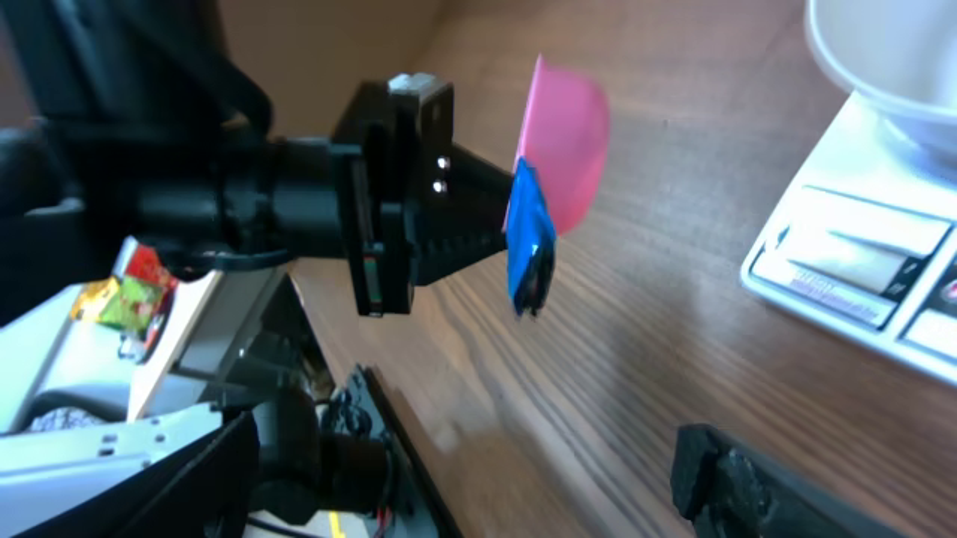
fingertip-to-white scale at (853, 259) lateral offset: 18 centimetres to the right.
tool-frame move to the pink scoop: 3 centimetres to the right, then 4 centimetres up, then 12 centimetres forward.
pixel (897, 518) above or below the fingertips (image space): Below.
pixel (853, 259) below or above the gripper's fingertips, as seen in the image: Above.
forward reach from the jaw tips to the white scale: 14 centimetres.
